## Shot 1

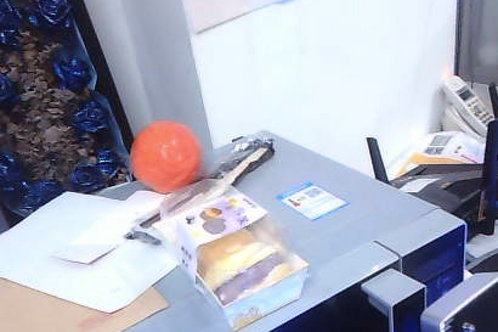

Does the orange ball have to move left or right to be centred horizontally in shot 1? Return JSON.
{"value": "right"}

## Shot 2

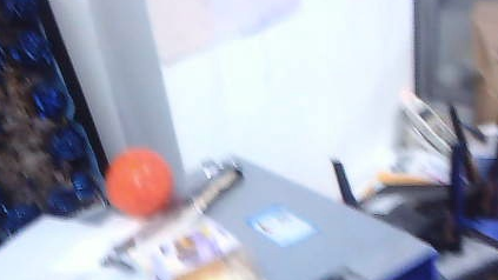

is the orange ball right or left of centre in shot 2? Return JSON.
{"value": "left"}

